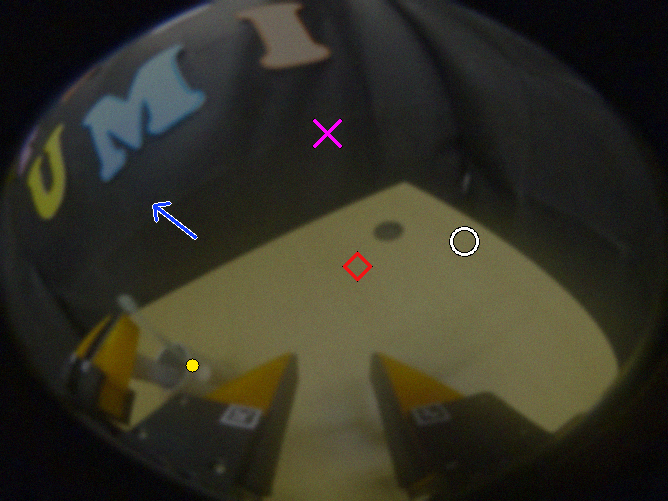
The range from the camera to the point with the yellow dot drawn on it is 18.1 centimetres.
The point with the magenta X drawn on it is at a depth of 45.5 centimetres.
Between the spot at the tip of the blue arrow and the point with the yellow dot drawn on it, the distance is 43.6 centimetres.
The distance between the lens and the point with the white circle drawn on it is 33.9 centimetres.
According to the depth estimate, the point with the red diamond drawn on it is 37.1 centimetres from the camera.
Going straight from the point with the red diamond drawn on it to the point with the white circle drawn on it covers 19.5 centimetres.
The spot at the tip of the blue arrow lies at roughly 39.6 centimetres from the camera.
